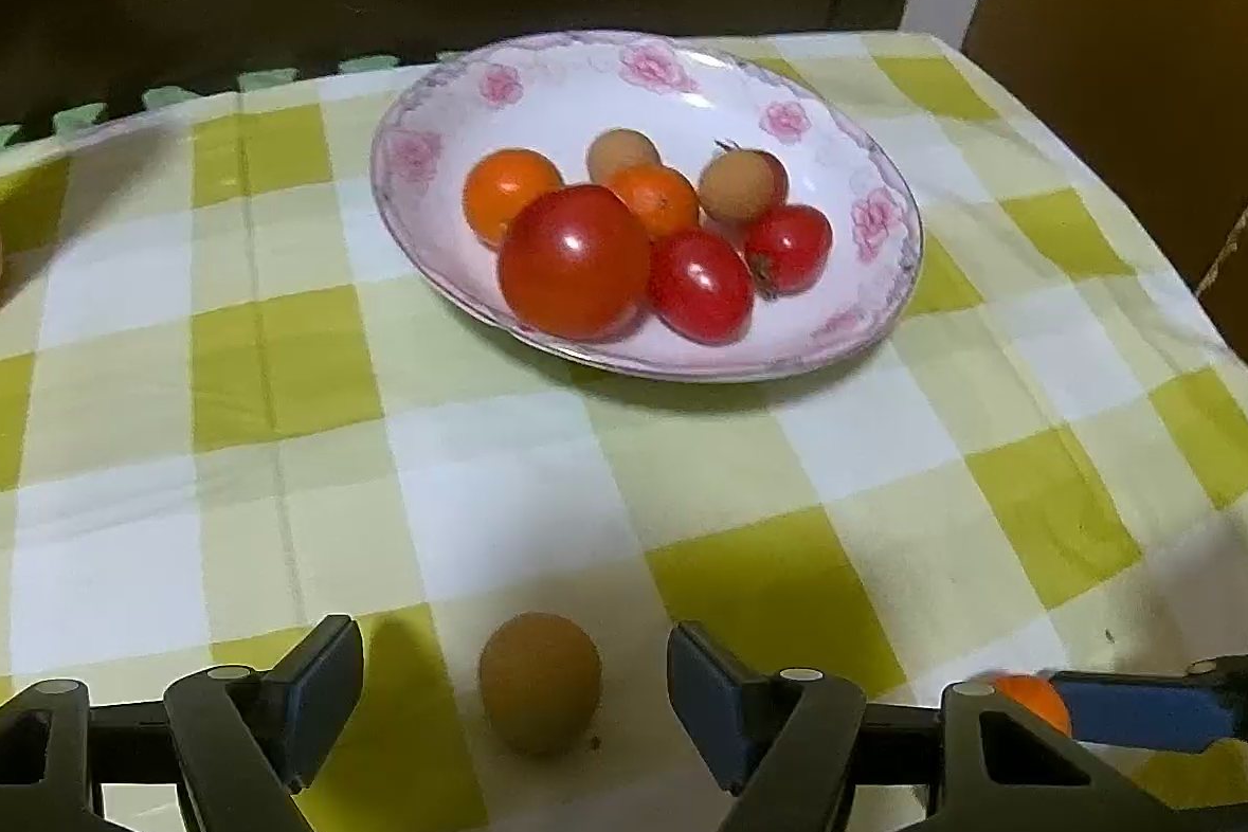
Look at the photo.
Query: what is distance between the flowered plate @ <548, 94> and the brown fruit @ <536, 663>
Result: 21.9 cm.
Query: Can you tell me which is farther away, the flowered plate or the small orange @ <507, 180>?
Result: The flowered plate.
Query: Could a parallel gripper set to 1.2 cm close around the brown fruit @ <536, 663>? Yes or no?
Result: No.
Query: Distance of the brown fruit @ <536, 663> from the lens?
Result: 15.8 cm.
